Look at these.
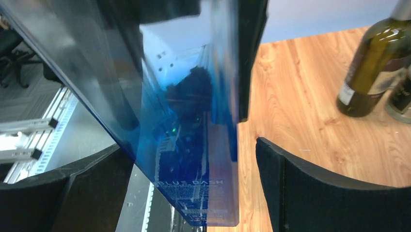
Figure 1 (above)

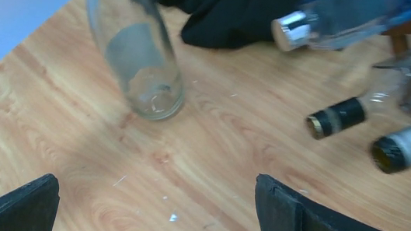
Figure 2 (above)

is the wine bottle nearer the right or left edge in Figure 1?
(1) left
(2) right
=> 2
